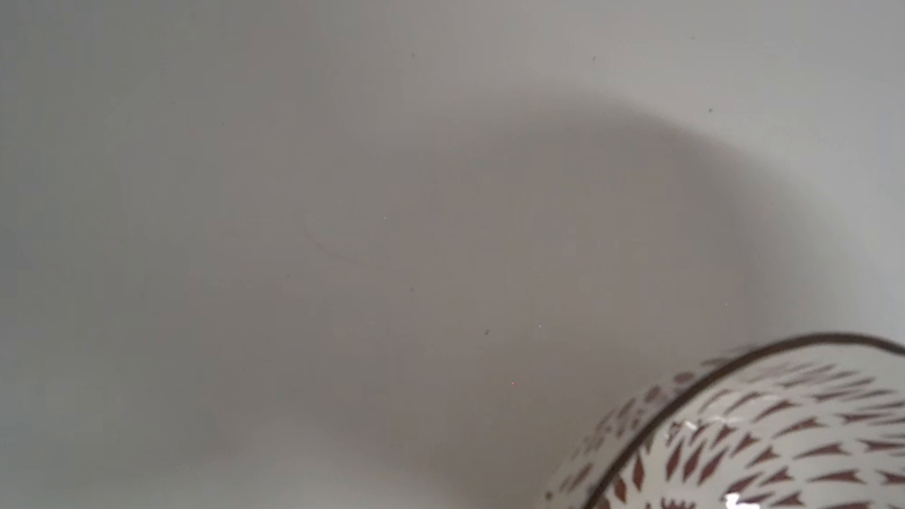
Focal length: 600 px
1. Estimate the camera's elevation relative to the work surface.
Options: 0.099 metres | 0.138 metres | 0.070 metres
0.138 metres
